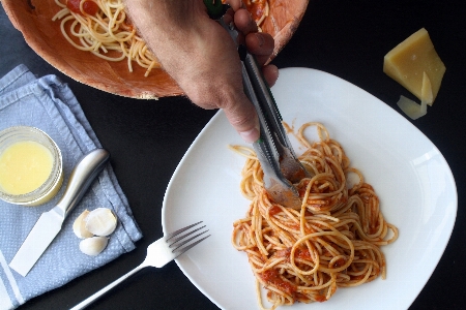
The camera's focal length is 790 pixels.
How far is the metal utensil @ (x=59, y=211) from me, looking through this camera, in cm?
Around 83.3 cm.

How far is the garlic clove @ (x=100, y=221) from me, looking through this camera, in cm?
Around 82.8 cm.

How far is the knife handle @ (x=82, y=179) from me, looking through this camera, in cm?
Around 83.1 cm.

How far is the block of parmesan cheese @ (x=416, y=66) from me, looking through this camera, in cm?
Around 86.0 cm.

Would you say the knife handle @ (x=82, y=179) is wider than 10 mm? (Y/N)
Y

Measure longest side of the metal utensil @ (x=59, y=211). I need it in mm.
157 mm or so.

